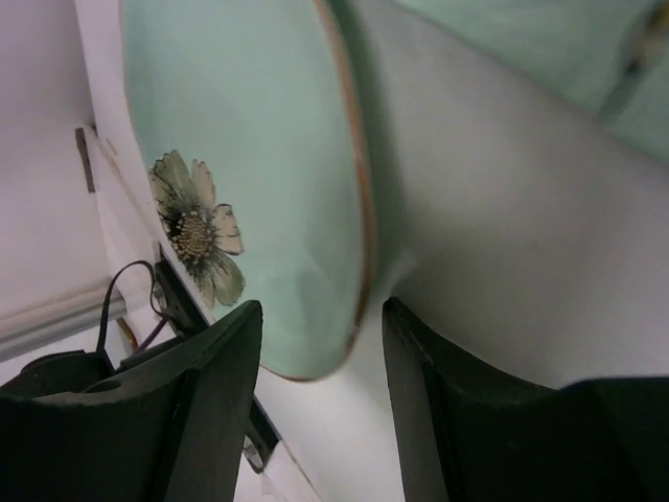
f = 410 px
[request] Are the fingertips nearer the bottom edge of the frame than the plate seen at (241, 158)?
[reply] Yes.
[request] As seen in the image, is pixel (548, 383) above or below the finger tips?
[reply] In the image, pixel (548, 383) is below the finger tips.
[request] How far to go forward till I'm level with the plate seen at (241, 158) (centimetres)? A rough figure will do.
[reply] 7 centimetres forward.
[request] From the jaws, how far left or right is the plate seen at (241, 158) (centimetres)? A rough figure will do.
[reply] I'd say 4 centimetres to the left.
